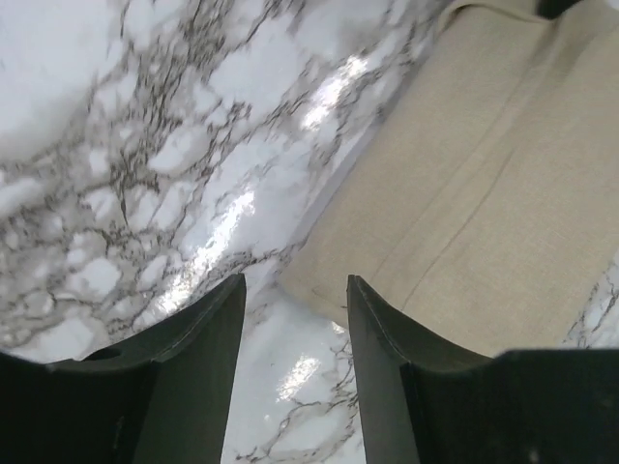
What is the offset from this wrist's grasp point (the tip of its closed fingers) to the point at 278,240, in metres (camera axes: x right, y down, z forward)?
(-0.015, -0.016, 0.086)

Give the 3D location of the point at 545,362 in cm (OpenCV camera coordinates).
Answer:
(2.0, 1.1, 3.2)

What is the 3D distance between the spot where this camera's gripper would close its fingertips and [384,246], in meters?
0.090

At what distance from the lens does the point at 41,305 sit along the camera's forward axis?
22.6 centimetres

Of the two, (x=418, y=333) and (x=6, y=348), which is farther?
(x=6, y=348)

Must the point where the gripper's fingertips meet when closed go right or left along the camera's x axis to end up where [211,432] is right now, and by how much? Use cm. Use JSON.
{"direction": "left", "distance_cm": 2.0}

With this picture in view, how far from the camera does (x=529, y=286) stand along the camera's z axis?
249 mm

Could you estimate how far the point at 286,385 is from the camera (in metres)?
0.244

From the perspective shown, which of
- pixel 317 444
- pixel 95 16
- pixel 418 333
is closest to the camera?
pixel 418 333

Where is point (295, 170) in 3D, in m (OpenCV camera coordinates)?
(-0.010, -0.040, 0.233)

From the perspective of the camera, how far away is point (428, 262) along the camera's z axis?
242 millimetres

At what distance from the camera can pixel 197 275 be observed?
23.3 centimetres

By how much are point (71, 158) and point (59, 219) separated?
37 millimetres

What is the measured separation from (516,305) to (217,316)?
8.63 inches

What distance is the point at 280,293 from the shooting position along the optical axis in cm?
23.8

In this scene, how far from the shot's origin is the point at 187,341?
83mm

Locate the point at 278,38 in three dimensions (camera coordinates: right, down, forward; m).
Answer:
(-0.020, -0.119, 0.225)

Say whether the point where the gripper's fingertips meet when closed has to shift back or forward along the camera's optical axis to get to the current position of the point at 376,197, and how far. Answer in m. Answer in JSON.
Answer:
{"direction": "forward", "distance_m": 0.072}

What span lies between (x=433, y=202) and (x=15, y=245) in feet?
0.822

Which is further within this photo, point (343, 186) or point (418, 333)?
point (343, 186)

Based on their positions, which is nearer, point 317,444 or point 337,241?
point 337,241

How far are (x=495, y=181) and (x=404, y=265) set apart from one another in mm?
80

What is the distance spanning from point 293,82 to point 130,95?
0.317 ft

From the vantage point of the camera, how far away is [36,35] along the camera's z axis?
21.4 centimetres

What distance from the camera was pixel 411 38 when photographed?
0.232 m

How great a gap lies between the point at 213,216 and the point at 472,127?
0.165m

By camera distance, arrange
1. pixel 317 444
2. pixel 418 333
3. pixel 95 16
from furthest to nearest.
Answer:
pixel 317 444, pixel 95 16, pixel 418 333
